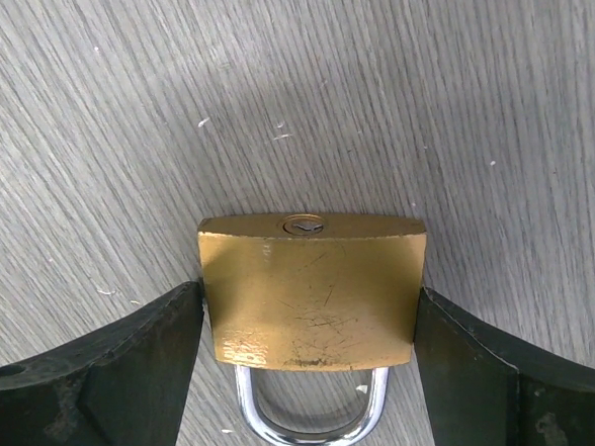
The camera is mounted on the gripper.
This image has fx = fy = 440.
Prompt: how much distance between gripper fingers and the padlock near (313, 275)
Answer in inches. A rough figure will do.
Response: 1 in

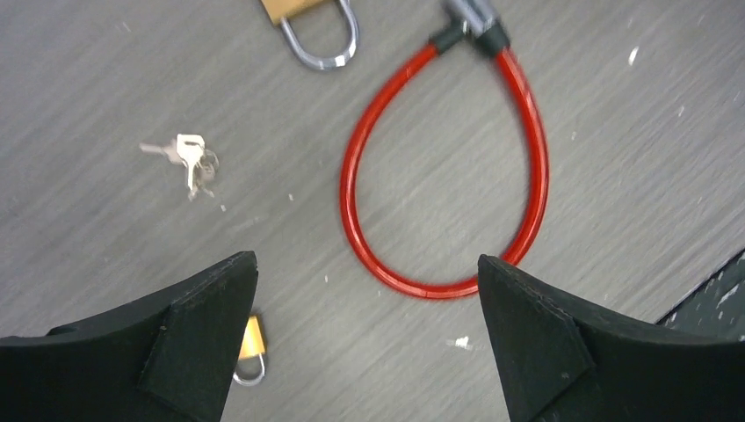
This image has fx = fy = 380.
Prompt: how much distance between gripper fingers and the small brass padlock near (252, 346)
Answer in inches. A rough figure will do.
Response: 8 in

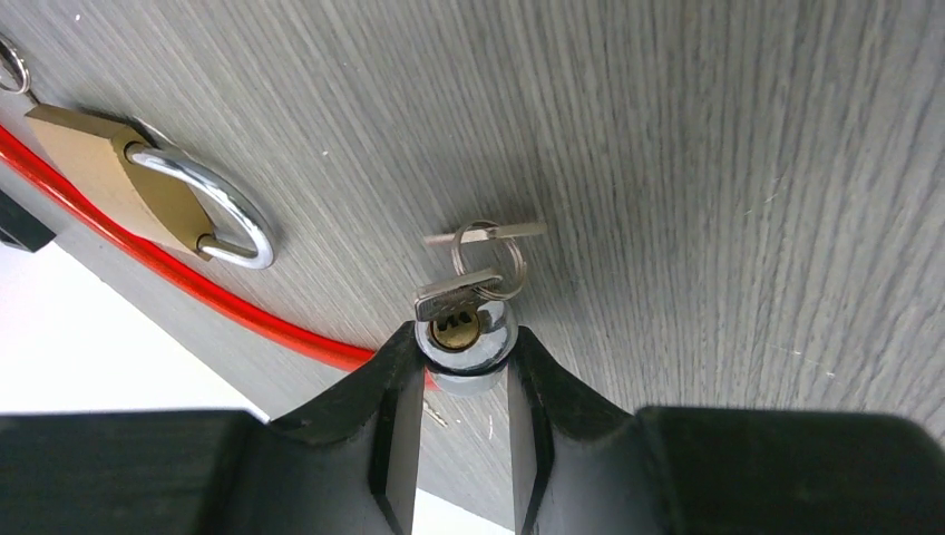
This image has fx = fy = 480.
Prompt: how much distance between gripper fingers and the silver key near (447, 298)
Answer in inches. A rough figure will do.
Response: 1 in

